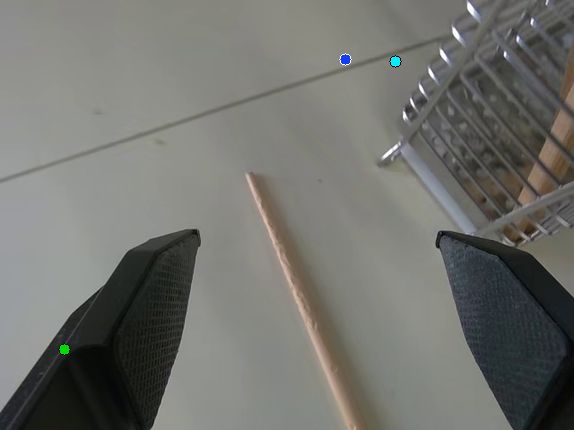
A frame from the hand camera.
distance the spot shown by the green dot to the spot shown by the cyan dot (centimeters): 22.4
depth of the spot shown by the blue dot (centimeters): 21.8
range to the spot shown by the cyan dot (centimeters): 21.8
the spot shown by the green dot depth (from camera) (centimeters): 5.7
